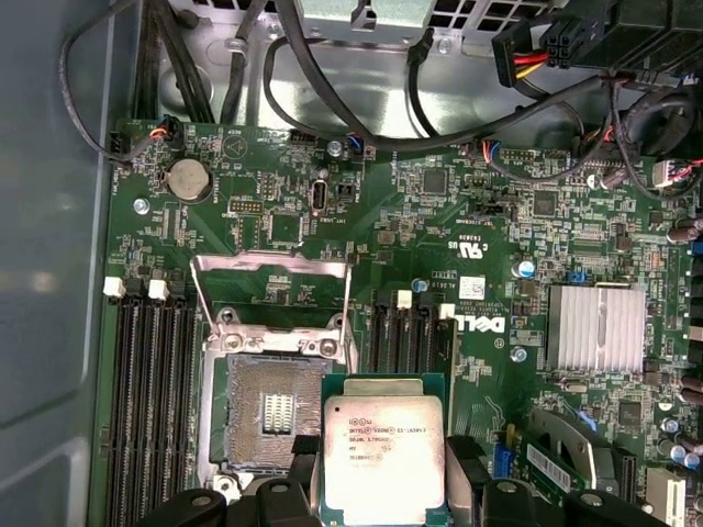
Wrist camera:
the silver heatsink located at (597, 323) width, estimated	45 mm
